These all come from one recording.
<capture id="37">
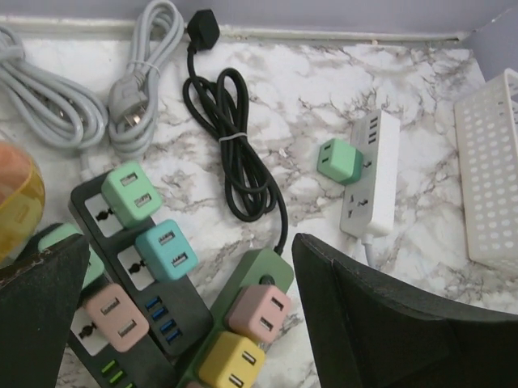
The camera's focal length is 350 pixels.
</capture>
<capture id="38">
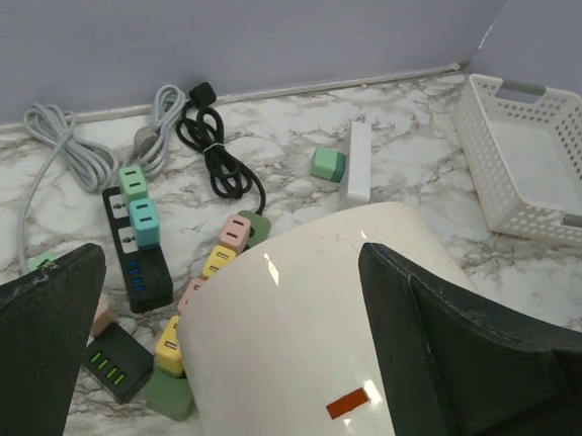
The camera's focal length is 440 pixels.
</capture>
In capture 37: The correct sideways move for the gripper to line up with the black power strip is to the left.
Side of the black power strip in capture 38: left.
